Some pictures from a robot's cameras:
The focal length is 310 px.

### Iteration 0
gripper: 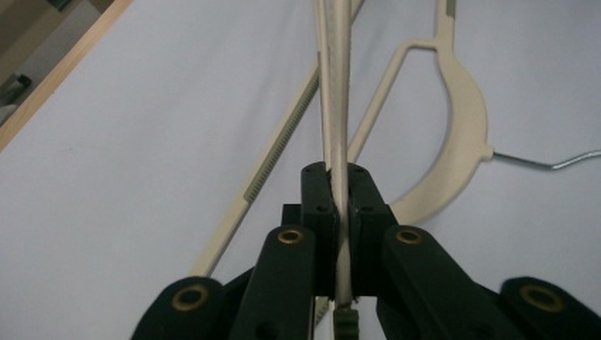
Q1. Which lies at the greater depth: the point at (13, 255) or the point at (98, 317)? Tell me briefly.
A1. The more distant is the point at (13, 255).

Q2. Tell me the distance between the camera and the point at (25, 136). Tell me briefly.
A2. Its depth is about 31.6 centimetres.

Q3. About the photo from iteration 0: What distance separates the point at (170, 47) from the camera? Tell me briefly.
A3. The depth is 31.2 centimetres.


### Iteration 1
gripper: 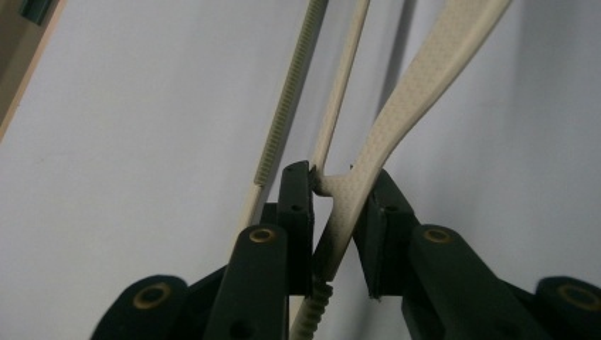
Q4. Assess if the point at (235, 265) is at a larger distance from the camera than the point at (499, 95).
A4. no

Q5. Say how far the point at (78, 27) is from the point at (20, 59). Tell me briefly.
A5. Just about 117.8 centimetres.

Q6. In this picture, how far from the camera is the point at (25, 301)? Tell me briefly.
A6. 21.9 centimetres or so.


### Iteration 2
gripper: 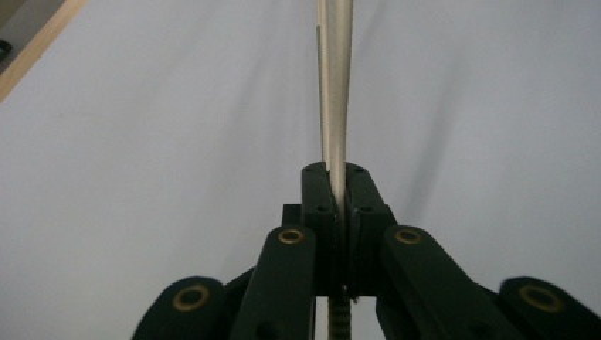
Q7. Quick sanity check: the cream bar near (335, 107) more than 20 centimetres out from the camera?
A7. no

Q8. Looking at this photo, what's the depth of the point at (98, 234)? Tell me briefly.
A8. I'd say 21.7 centimetres.

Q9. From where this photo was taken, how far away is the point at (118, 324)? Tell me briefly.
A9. Approximately 18.6 centimetres.

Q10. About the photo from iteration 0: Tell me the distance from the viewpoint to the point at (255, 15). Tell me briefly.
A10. Its depth is about 29.3 centimetres.

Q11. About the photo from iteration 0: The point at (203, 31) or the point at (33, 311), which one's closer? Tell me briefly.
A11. The point at (33, 311), it seems.

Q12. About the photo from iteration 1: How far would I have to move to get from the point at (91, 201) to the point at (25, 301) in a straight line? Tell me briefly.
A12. 8.6 centimetres or so.

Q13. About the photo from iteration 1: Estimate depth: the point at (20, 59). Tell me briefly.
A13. Somewhere near 112.9 centimetres.

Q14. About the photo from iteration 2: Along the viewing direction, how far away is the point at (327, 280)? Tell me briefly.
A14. Depth: 8.3 centimetres.

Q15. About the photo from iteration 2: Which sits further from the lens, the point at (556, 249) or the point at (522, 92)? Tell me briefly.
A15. My answer is the point at (522, 92).

